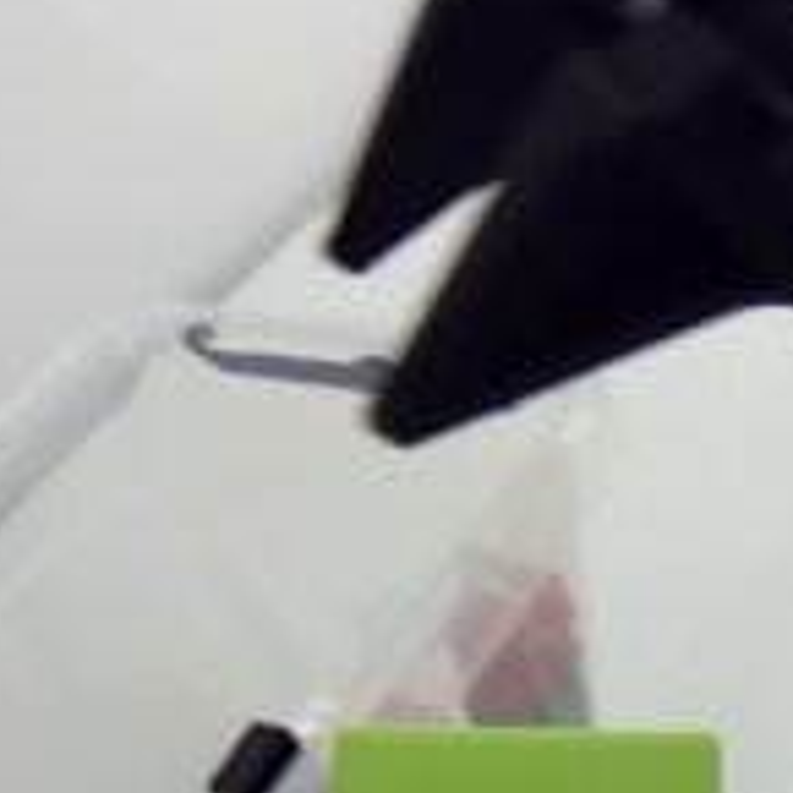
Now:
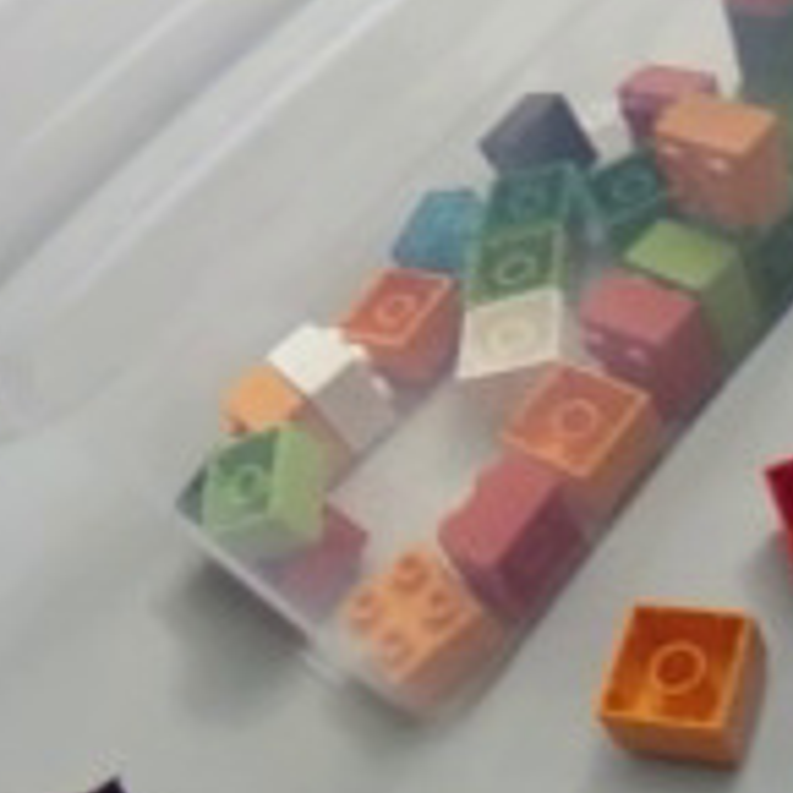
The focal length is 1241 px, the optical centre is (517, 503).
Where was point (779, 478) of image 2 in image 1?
out of view
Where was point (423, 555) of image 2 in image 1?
out of view
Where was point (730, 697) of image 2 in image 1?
out of view
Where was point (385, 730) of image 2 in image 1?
out of view
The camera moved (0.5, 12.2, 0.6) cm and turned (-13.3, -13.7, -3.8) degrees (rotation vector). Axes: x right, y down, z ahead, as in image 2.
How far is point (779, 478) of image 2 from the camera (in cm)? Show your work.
In image 1: out of view, so can't triangulate
Depth by eye ≈ 31.1 cm
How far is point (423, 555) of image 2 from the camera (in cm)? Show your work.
In image 1: out of view, so can't triangulate
Depth by eye ≈ 29.4 cm
